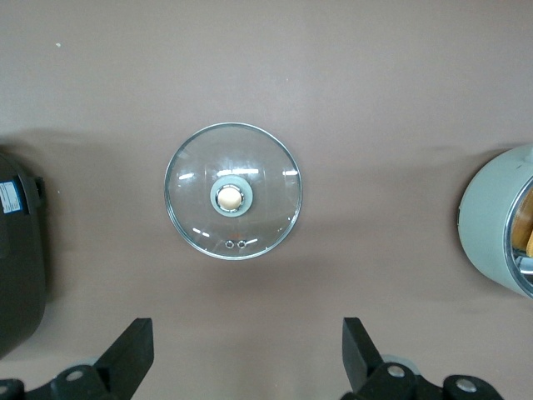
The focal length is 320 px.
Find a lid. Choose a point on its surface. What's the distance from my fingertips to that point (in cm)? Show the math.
Where the fingertips would meet: at (248, 325), depth ~ 16.4 cm
Lid: at (234, 181), depth ~ 52.8 cm
Ahead = object depth - fingertip depth = 52.8 - 16.4 = 36.4 cm
Right of the fingertips ~ -4.6 cm
Down from the fingertips ~ -9.9 cm
Distance = sqrt(ahead**2 + right**2 + down**2) = sqrt(36.4**2 + (-4.6)**2 + (-9.9)**2) = 38.0 cm
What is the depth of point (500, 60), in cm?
53.1
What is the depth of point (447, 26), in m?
0.523
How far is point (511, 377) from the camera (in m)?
0.621
